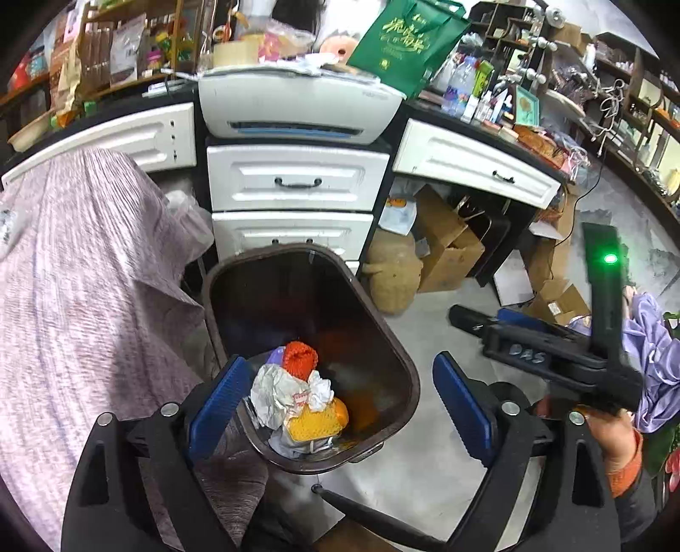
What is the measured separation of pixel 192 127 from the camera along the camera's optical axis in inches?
15.72

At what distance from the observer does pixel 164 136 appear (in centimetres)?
39.0

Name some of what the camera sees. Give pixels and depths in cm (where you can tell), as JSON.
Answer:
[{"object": "red-orange net", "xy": [299, 359]}, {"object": "dark brown trash bin", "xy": [395, 348], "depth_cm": 31.5}, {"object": "printer", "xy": [297, 106], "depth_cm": 41.1}, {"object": "purple striped cloth", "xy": [84, 276]}]

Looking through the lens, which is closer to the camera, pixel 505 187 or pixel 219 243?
pixel 219 243

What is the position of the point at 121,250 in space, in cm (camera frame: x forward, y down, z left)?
(12.0, -2.2, 13.8)

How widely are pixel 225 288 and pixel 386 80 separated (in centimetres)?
60.0

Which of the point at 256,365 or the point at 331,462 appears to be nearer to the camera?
the point at 331,462

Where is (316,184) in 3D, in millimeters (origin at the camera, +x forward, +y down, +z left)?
(592, -242, 59)

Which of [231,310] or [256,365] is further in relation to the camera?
[256,365]

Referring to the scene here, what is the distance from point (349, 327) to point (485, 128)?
73.6cm

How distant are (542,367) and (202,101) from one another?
61.1 centimetres

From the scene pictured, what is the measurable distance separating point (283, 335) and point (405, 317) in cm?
62.6

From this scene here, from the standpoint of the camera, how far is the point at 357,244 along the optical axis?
77.4 centimetres

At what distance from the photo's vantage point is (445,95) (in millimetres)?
550

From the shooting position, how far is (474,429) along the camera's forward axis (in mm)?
67

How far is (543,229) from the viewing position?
3.355 ft

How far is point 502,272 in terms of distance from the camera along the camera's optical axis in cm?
125.7

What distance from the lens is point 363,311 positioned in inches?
14.03
